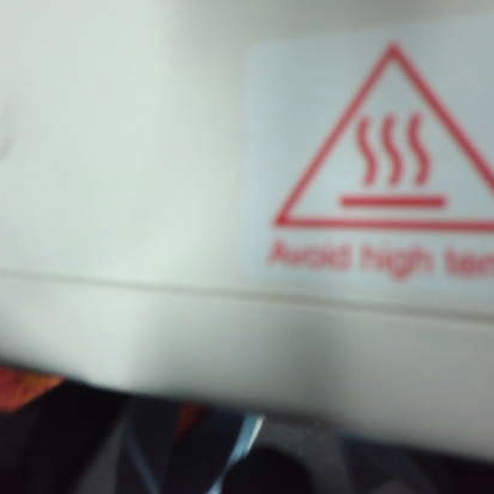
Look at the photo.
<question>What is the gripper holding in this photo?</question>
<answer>No gripper is visible in the photo, so I can't tell whether it is holding anything.</answer>
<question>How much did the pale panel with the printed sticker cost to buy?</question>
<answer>The photo can't show what the panel cost.</answer>
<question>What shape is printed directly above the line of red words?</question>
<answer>Triangle</answer>
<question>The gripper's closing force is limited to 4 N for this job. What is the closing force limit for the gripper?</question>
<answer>4 N</answer>
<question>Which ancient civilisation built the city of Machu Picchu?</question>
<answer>The Inca</answer>
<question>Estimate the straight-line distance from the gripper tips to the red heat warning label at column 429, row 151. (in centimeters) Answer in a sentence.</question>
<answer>The red heat warning label at column 429, row 151 sits 8.5 centimetres from the gripper's fingertips.</answer>
